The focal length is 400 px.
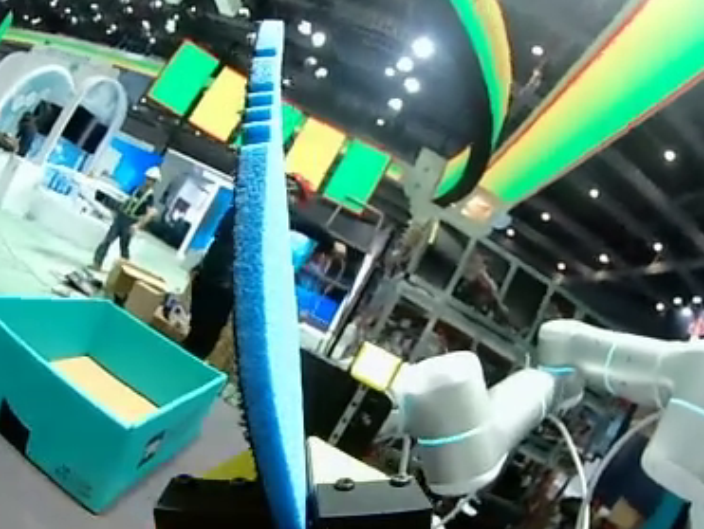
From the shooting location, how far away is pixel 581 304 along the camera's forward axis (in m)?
2.404

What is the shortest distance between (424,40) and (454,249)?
3.905 meters

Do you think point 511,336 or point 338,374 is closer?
point 338,374

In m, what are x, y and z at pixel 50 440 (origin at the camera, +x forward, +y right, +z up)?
(0.333, -0.345, -0.201)

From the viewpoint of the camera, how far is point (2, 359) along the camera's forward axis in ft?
1.109

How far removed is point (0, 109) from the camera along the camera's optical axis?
4.055m

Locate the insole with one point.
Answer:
(266, 298)

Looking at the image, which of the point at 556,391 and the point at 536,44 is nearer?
the point at 556,391

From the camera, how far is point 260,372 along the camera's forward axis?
0.211 feet

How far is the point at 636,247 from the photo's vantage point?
5945mm

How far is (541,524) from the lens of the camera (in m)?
2.599

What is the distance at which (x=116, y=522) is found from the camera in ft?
1.121

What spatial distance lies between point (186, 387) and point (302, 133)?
23.045 ft

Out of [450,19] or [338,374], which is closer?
[338,374]

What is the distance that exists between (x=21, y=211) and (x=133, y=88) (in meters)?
3.543

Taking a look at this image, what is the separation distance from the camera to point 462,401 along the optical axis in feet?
1.440

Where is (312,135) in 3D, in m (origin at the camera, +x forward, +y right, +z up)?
(7.177, -0.702, 2.403)

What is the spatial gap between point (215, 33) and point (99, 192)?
12.002 feet
